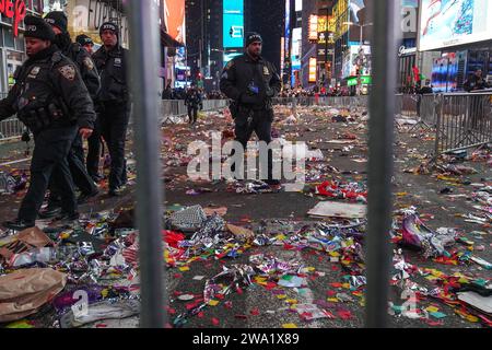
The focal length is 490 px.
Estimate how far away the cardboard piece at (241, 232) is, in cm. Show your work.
Edges: (226, 228), (253, 234)
Physical size ≈ 26.0 cm
Size in the image = √((253 - 226)² + (234 - 228)²) = 28 px
Distance from the camera = focal length × physical size / size in the image = 490 × 26.0 / 28 = 455.0 cm
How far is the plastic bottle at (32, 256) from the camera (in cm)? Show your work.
Edges: (8, 263), (55, 258)
Physical size ≈ 36.9 cm
Size in the image = √((55 - 8)² + (263 - 258)²) = 47 px
Distance from the camera = focal length × physical size / size in the image = 490 × 36.9 / 47 = 384.7 cm
